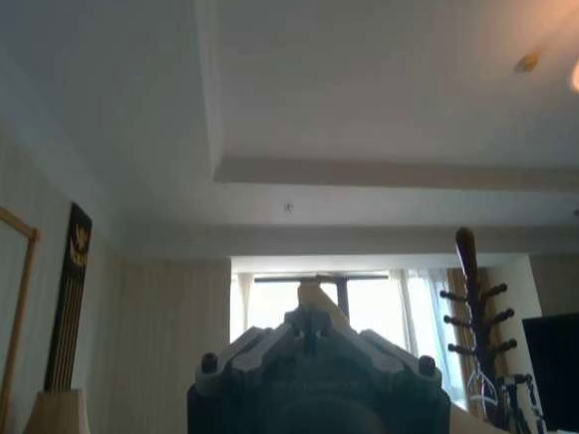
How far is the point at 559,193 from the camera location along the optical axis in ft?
10.75

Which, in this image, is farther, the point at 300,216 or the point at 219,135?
the point at 300,216

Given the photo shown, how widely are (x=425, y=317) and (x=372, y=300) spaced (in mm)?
813

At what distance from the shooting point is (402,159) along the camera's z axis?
9.536ft

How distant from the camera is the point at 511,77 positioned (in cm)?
213.4

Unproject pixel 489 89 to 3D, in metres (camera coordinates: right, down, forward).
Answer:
(1.389, -0.666, 2.220)

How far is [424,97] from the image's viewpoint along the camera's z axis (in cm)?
224.6

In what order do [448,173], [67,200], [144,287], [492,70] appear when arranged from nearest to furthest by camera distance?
[492,70] → [67,200] → [448,173] → [144,287]

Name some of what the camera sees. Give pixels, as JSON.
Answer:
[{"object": "tall wooden coat stand", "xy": [467, 299]}]

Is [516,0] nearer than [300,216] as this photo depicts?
Yes

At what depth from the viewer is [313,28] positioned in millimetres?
1749

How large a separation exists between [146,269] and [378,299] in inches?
133.36

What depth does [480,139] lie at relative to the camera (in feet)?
8.92

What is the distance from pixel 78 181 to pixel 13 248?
741mm

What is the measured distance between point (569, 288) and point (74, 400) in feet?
18.24

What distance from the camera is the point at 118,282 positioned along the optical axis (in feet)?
10.91

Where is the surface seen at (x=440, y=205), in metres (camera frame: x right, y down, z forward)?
(1.630, -0.093, 3.469)

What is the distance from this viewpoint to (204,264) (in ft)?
12.09
